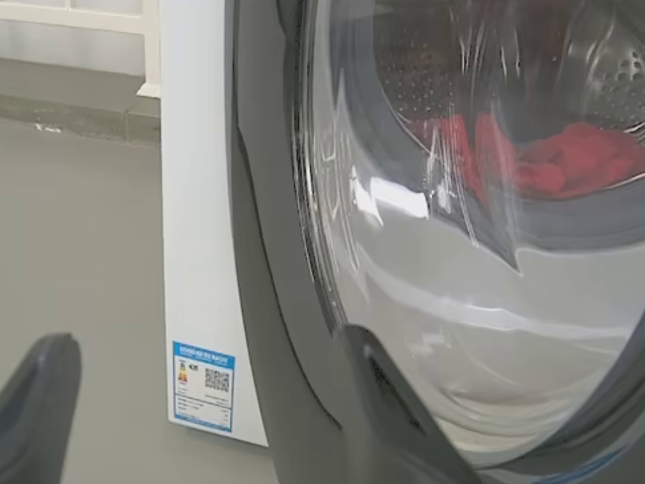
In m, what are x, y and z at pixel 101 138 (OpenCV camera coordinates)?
(-0.442, -0.204, 1.250)

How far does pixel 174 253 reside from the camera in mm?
552

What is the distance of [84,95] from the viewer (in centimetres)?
122.6

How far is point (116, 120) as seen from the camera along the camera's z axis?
1.212m

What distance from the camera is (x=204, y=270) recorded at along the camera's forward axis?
0.554m

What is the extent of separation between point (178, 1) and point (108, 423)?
447 mm

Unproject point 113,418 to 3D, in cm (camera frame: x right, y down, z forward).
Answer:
(-22.5, 19.2, 67.8)

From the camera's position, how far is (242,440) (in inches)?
26.69

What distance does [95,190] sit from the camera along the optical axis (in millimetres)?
1089

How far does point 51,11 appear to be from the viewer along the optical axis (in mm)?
1152

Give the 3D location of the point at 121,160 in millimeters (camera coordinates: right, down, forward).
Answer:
(-384, -154, 1198)

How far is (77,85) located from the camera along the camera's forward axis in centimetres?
125.0

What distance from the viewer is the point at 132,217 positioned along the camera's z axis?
1041 millimetres

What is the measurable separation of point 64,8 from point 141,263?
56.2 centimetres
